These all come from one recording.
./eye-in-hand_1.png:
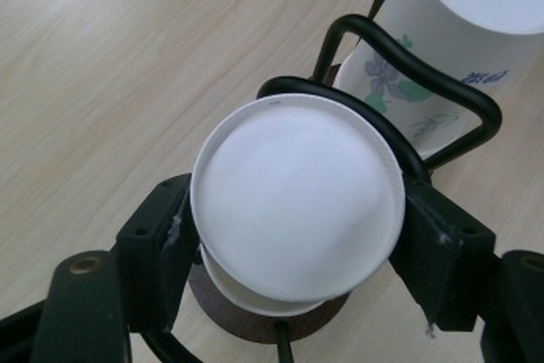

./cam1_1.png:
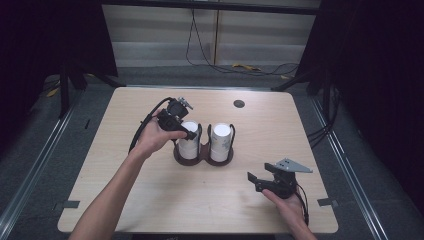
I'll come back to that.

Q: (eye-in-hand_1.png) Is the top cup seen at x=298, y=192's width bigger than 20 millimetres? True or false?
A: true
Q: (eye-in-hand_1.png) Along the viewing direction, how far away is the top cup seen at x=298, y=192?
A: 80 millimetres
